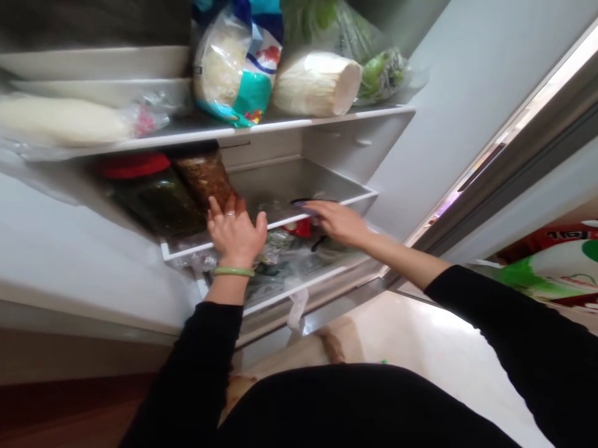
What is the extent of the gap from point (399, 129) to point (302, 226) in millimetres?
355

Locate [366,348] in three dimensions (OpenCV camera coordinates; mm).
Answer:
(425, 1043, 1200)

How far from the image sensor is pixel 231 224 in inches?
13.09

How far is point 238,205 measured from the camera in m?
0.367

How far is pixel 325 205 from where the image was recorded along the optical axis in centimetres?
41.0

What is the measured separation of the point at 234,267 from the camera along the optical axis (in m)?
0.321

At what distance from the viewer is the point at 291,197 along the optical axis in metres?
0.684

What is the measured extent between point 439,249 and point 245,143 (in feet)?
2.023

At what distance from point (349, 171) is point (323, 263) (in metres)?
0.350

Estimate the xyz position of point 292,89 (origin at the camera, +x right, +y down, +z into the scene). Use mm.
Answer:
(-8, -204, 225)

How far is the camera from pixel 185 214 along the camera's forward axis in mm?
315

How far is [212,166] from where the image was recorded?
333mm

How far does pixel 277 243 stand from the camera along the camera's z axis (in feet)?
1.639

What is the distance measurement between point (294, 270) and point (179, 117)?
0.483 m

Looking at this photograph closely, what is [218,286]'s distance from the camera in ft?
1.013

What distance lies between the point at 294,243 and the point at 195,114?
0.445 meters

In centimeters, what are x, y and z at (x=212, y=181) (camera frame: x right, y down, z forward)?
(-15.7, -10.1, 35.2)

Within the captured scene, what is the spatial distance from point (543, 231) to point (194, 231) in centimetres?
57.6
